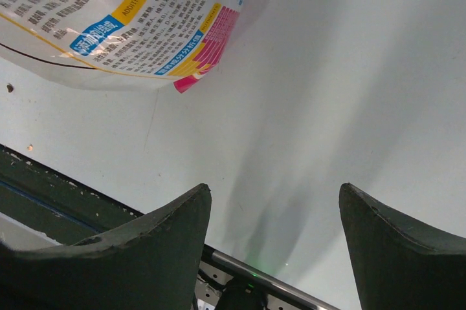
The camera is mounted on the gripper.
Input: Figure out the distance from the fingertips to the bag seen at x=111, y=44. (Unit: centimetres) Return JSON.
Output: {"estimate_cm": 12.6}
